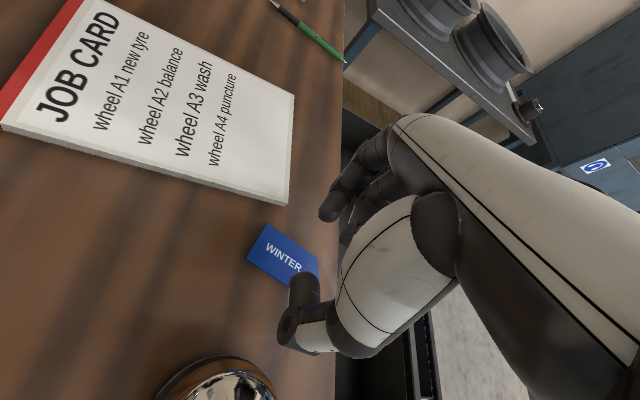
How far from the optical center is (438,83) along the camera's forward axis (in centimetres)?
177.5

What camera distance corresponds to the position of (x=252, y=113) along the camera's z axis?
29.3 centimetres

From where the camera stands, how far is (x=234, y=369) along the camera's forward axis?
0.173 meters

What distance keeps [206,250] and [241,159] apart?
89mm

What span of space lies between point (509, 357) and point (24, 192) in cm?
26.0

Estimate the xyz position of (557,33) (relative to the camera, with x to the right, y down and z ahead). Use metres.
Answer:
(1.240, -0.869, 1.477)

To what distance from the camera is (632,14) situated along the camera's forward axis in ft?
4.361

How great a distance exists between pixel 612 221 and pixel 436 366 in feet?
1.855

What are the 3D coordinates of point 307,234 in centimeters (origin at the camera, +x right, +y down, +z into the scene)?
(-1.3, 3.5, 28.4)

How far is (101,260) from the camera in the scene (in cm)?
18.4

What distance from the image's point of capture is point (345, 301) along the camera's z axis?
0.123 meters

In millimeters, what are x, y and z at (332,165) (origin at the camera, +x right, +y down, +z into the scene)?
(15, -42, 345)

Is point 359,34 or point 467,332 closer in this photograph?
point 359,34

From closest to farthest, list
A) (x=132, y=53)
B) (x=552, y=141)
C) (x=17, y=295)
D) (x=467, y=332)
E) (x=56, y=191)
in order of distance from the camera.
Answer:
(x=17, y=295)
(x=56, y=191)
(x=132, y=53)
(x=552, y=141)
(x=467, y=332)

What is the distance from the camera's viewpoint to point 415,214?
10.3cm

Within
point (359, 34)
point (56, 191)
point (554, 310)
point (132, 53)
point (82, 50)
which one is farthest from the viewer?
point (359, 34)

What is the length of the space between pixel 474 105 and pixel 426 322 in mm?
1807

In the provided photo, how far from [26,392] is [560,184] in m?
0.252

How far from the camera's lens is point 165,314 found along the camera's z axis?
192 millimetres

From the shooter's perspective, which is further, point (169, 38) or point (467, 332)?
point (467, 332)

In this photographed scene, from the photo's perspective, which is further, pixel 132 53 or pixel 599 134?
pixel 599 134

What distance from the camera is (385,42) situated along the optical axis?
1570mm

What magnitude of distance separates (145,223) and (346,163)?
1.422 ft
